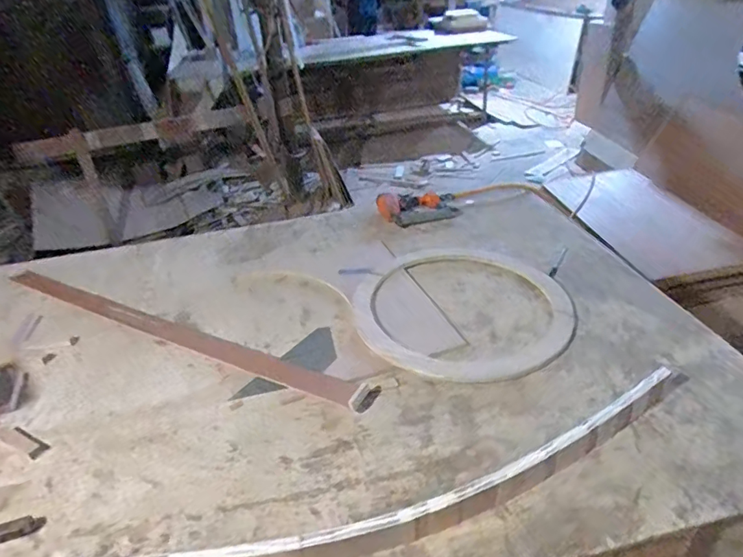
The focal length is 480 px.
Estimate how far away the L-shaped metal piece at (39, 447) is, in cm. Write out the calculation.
Edge pixels: (14, 428), (49, 449)
True span ≈ 7.6 cm
Apparent span = √((49 − 14)² + (449 − 428)²) = 41 px
Distance = focal length × true span / apparent span = 480 × 7.6 / 41 = 89.0 cm
